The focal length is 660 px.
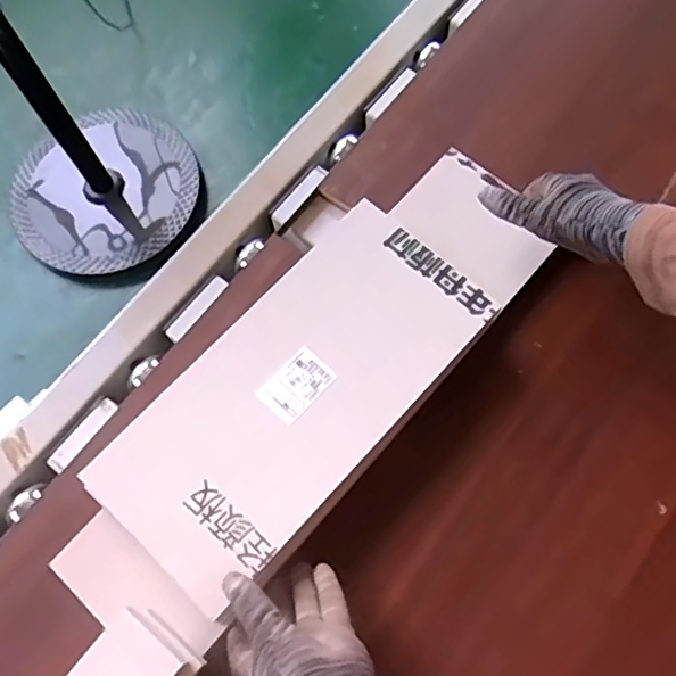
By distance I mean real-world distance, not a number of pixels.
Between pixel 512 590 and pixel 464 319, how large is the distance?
0.243 m

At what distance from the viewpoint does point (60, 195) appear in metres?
1.517

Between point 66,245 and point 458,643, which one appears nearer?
point 458,643

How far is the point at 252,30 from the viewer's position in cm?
169.0

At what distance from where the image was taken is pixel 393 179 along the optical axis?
0.662 m

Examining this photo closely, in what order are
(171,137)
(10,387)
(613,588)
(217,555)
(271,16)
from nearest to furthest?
(217,555), (613,588), (10,387), (171,137), (271,16)

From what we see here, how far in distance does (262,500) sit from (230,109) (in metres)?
1.278

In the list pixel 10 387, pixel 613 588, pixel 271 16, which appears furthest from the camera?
pixel 271 16

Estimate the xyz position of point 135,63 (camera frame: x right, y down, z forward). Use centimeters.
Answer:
(-49.8, -67.8, 163.0)

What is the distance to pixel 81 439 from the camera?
0.624m

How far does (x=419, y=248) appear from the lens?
598 mm

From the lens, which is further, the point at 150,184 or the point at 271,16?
the point at 271,16

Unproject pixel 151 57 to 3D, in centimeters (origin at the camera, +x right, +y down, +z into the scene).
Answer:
(-46.4, -69.9, 164.7)

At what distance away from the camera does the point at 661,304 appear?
50.4 cm

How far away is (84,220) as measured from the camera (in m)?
1.529

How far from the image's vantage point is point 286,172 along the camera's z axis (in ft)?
2.345

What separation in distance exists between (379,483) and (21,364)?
103.1 centimetres

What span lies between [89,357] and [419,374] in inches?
13.11

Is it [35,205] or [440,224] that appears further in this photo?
[35,205]

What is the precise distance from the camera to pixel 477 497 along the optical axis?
1.941ft

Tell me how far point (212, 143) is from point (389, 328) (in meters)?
1.117

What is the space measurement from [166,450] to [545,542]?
338 millimetres

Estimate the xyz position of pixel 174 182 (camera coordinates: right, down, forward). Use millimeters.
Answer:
(-376, -357, 1521)
